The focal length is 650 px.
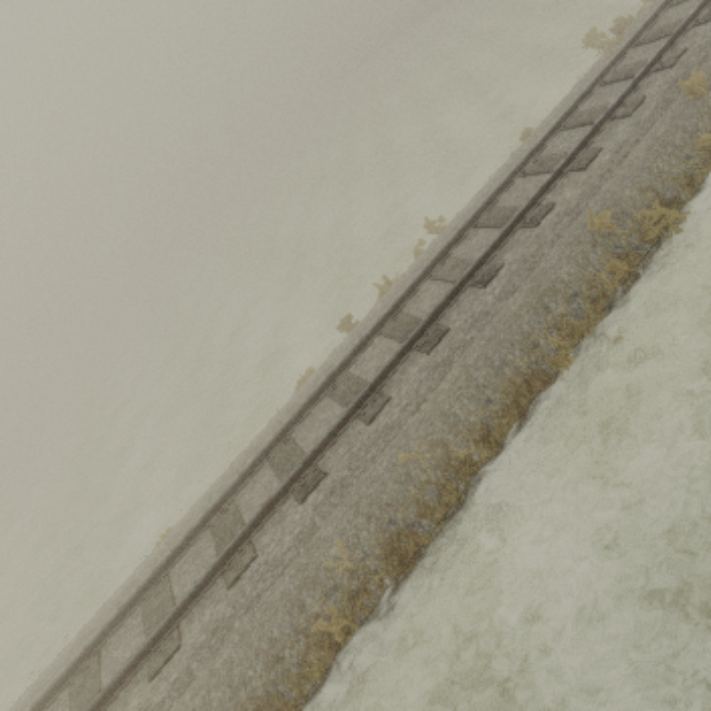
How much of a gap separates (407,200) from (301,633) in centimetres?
1542

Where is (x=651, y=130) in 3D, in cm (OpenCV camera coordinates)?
(505, -384, 1004)

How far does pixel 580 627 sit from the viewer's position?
677 centimetres

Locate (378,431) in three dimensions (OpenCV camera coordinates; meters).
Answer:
(0.40, 1.04, 9.71)

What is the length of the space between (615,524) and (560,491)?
980 mm

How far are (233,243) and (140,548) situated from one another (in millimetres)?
25715

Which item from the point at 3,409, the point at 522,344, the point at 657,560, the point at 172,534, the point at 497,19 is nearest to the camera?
the point at 657,560

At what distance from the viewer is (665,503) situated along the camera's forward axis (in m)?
6.86

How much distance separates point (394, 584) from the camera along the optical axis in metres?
8.43

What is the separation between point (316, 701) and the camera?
27.2 ft

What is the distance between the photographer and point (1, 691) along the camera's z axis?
17.0 meters

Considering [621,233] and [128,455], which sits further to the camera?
[128,455]

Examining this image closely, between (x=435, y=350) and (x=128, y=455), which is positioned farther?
(x=128, y=455)

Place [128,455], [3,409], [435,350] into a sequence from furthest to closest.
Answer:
1. [3,409]
2. [128,455]
3. [435,350]

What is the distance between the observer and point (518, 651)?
282 inches

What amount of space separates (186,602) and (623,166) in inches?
367

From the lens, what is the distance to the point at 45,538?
23.5m

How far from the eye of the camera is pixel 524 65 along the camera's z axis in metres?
22.0

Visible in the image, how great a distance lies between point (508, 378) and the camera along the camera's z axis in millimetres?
8831

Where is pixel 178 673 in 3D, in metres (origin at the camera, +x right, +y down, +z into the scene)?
(-2.16, 3.96, 9.33)

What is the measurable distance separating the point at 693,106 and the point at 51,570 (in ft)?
66.7

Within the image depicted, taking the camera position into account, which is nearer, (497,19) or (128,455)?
(128,455)

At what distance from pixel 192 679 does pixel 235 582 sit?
1.17 m
